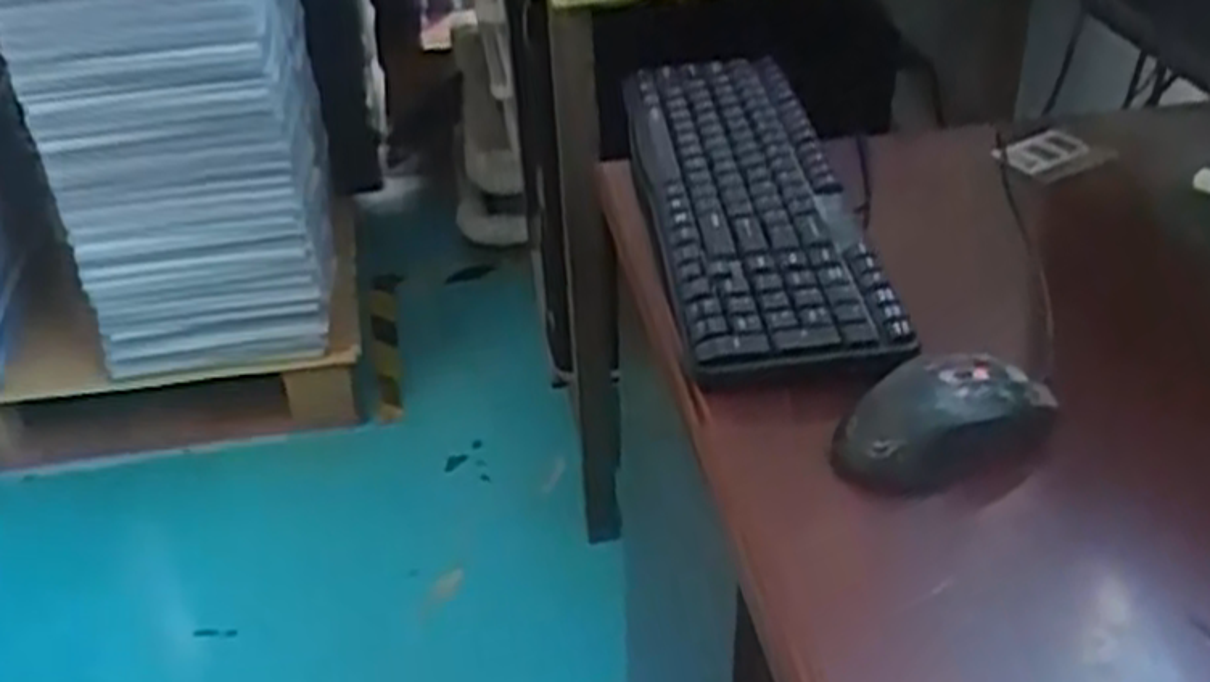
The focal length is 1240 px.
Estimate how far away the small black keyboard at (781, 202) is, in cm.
78.5
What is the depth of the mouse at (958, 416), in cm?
59.9
